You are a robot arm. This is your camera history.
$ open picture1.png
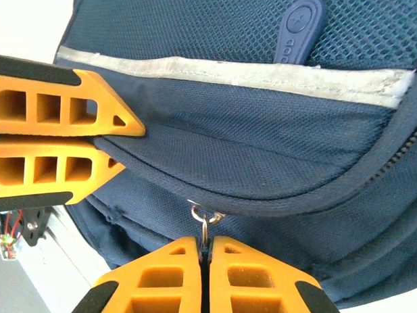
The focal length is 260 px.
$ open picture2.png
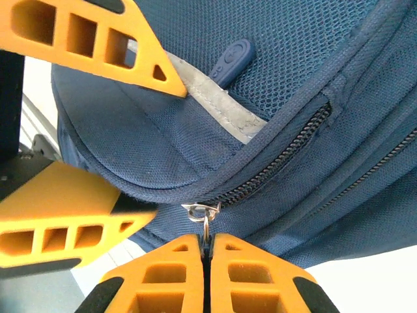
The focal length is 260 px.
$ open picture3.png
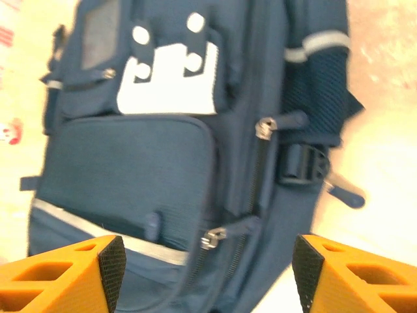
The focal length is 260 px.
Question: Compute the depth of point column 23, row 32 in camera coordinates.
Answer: roughly 53.1 centimeters

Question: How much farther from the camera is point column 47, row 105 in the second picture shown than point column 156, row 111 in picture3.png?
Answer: 23.5 centimeters

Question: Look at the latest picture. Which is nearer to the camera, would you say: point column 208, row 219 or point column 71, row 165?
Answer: point column 208, row 219

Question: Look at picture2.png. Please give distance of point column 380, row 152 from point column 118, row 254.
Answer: roughly 30.7 centimeters

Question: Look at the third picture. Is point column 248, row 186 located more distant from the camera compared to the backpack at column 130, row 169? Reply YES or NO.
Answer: NO

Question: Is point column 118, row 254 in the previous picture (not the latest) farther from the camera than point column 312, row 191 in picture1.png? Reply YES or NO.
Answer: YES

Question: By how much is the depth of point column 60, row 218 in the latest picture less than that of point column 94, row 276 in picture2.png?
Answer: 10.2 centimeters

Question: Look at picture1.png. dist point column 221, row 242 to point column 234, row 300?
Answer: roughly 2.7 centimeters

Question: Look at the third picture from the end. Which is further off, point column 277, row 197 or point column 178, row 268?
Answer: point column 277, row 197

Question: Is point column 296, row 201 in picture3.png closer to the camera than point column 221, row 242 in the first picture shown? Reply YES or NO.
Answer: NO

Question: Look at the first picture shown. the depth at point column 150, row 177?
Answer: roughly 10.8 centimeters

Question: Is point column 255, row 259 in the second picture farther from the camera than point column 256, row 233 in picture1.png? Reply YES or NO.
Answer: NO

